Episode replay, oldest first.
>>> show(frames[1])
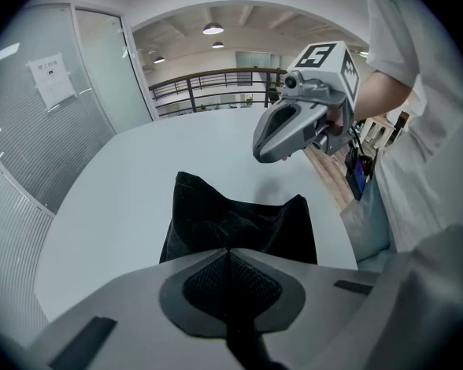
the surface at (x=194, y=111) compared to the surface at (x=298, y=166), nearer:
the surface at (x=298, y=166)
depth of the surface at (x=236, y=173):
266 mm
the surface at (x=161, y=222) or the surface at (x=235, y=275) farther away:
the surface at (x=161, y=222)
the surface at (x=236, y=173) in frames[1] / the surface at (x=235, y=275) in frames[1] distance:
207 mm
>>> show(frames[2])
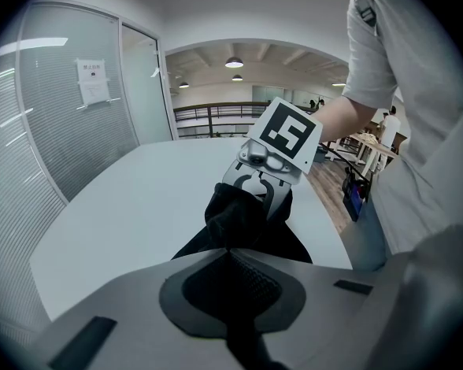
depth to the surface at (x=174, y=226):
237 mm
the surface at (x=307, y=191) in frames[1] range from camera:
225 mm
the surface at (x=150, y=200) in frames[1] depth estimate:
229 mm
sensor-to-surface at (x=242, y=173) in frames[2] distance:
188 mm
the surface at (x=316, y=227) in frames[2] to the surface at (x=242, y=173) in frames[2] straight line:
210 mm
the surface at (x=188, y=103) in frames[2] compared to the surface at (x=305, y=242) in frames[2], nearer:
the surface at (x=305, y=242) in frames[2]
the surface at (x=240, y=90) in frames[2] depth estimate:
4210 mm
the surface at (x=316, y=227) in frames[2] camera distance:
225 mm
